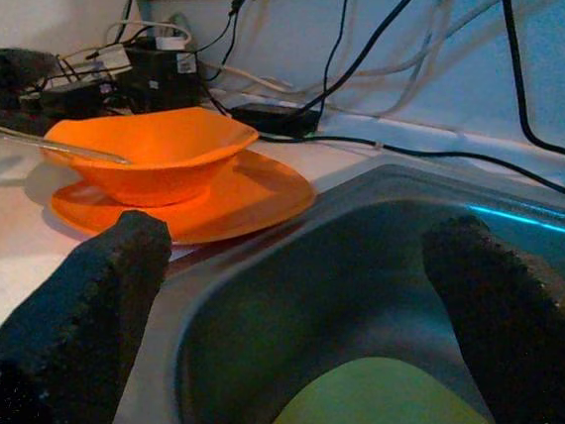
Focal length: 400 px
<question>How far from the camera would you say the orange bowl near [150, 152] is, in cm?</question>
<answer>Approximately 42.7 centimetres.</answer>
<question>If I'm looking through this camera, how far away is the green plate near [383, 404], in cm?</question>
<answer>It's roughly 37.0 centimetres from the lens.</answer>
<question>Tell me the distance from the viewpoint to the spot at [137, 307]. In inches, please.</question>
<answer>Roughly 3.2 inches.</answer>
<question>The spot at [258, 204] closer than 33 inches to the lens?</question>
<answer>yes</answer>
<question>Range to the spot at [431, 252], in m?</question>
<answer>Roughly 0.101 metres.</answer>
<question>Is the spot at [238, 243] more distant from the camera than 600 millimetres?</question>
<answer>no</answer>
